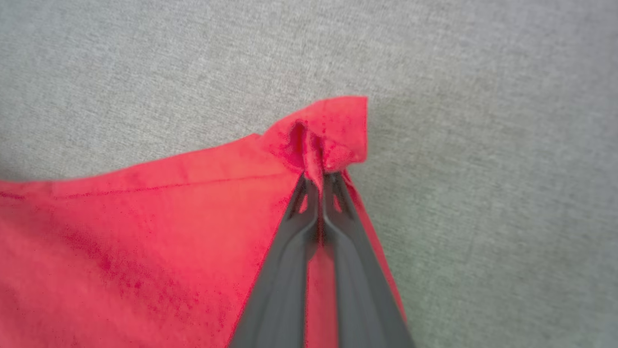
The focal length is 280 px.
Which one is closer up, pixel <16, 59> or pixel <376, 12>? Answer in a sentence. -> Pixel <376, 12> is nearer the lens.
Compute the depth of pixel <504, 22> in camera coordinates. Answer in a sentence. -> I'd estimate 12.9 cm.
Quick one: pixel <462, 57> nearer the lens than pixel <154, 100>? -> yes
